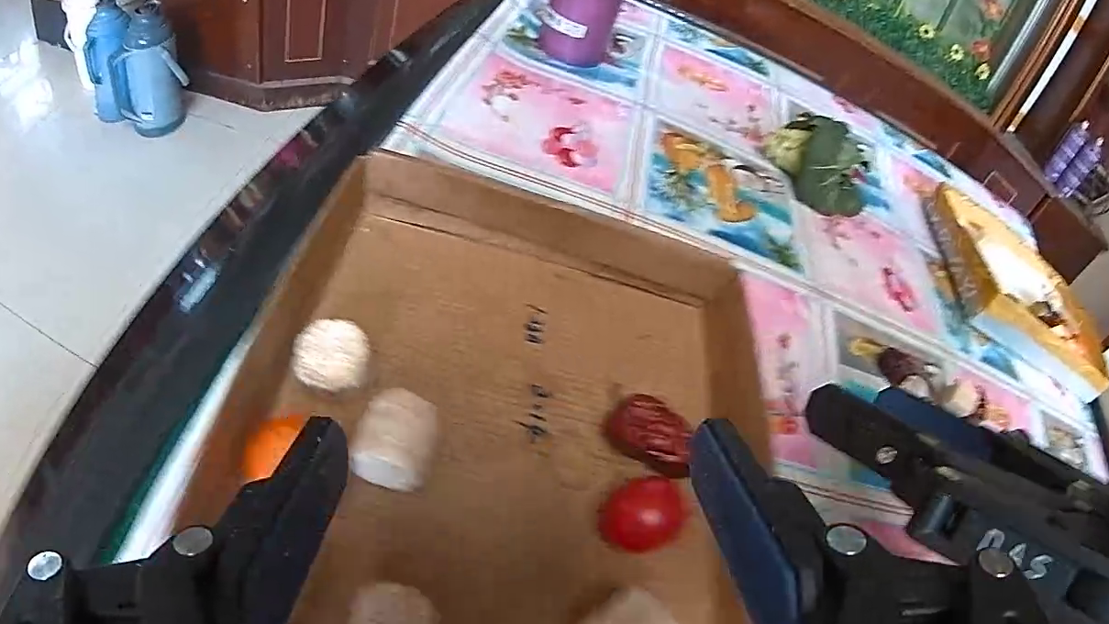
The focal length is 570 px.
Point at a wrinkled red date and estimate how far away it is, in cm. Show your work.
Pixel: (642, 427)
Opposite edges: (638, 460), (669, 407)
Apparent span = √((669 - 638)² + (460 - 407)²) = 61 px
Physical span ≈ 2.6 cm
Depth = focal length · physical span / apparent span = 570 · 2.6 / 61 = 24.3 cm
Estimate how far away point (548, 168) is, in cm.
36.3
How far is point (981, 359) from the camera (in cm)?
36.9
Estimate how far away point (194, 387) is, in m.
0.205
